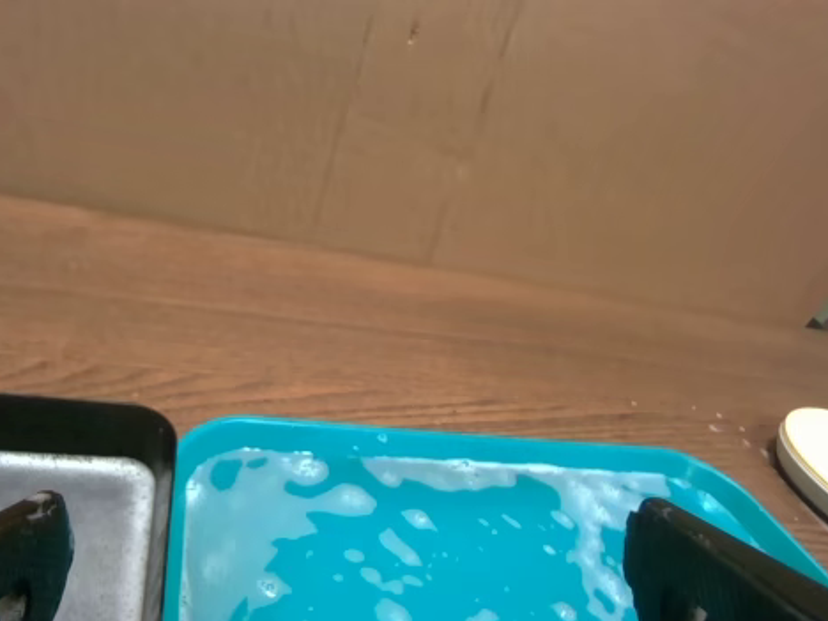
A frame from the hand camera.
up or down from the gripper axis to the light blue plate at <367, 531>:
down
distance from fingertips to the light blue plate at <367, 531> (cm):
23.5
